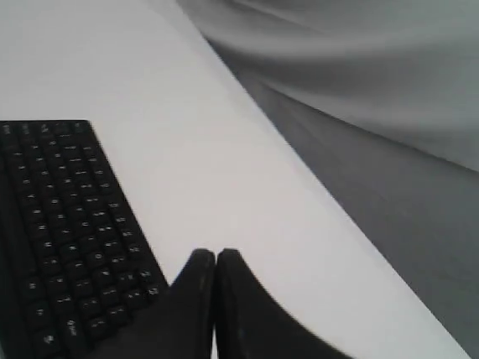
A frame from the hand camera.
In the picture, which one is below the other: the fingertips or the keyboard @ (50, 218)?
The fingertips.

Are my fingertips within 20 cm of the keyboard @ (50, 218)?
No.

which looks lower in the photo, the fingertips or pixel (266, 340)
Pixel (266, 340).

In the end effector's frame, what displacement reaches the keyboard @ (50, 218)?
Left: 14.9 cm, then down: 9.4 cm, then forward: 25.9 cm.

